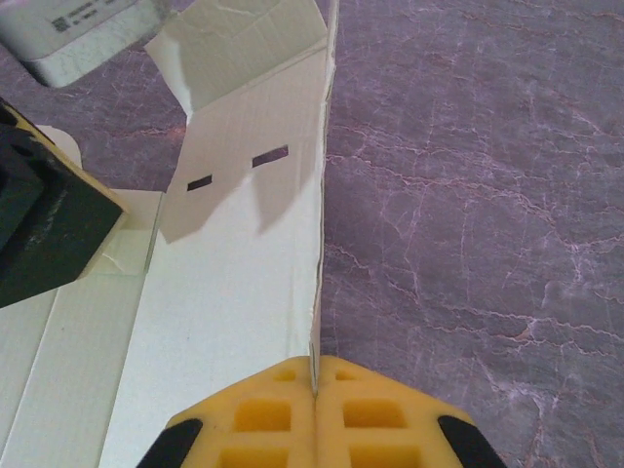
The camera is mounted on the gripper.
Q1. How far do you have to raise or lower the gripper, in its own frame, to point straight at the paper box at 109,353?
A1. Move 4.7 cm down.

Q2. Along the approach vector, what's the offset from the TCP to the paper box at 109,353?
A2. It's 5.6 cm.

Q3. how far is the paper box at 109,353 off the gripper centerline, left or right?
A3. Something like 9.0 cm left.

